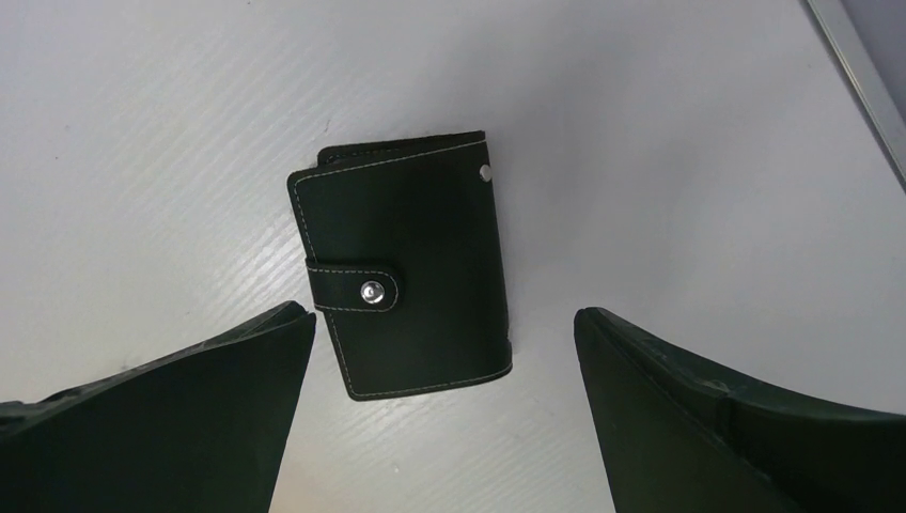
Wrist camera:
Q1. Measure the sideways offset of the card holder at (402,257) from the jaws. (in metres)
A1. 0.017 m left

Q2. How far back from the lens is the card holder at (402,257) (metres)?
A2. roughly 0.193 m

